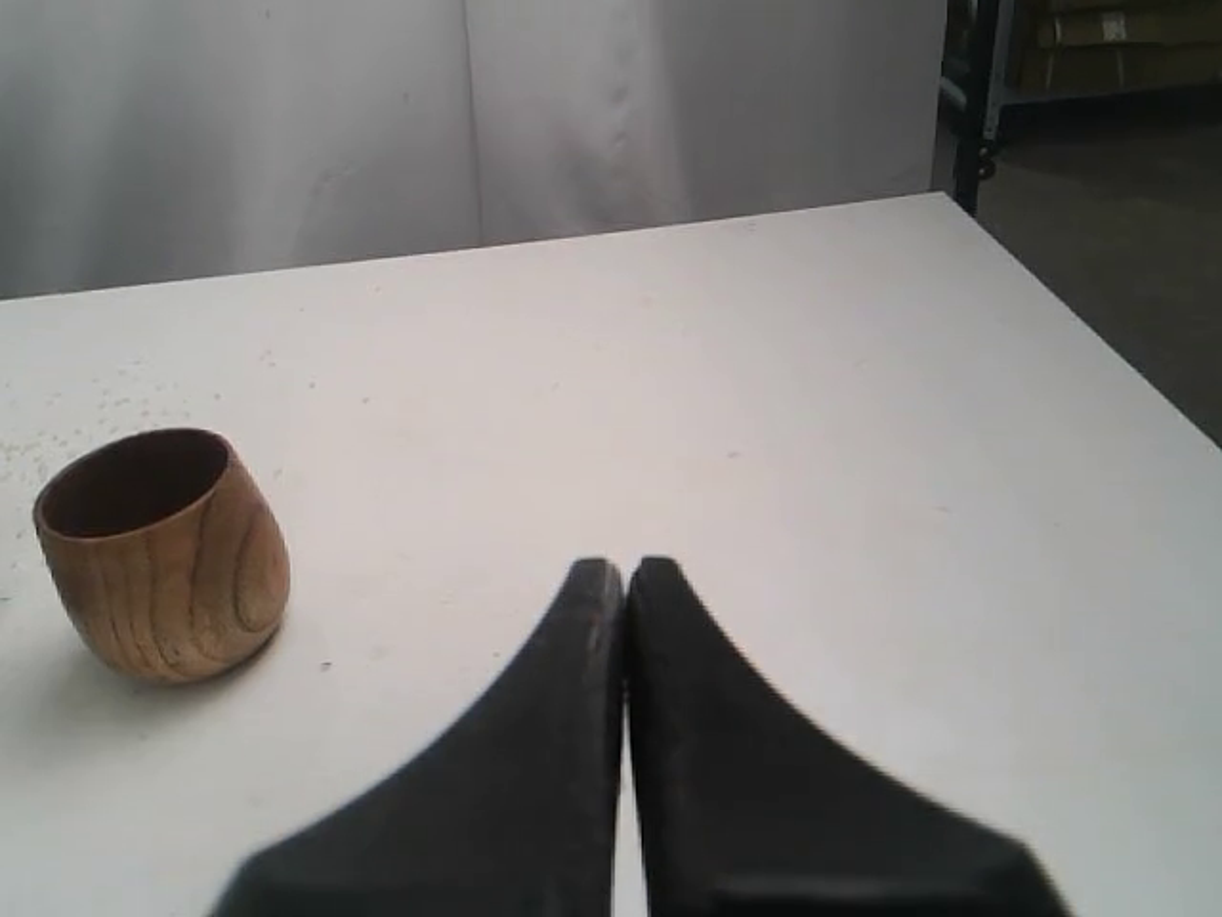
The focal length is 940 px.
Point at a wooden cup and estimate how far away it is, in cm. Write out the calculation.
Pixel: (170, 554)
Opposite edges: (117, 441), (217, 675)
Size in the image = √((217 - 117)² + (675 - 441)²) = 254 px
Real size ≈ 9.6 cm
Distance = focal length · real size / size in the image = 940 · 9.6 / 254 = 35.5 cm
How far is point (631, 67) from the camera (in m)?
0.79
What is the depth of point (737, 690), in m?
0.09
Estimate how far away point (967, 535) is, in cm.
39.2
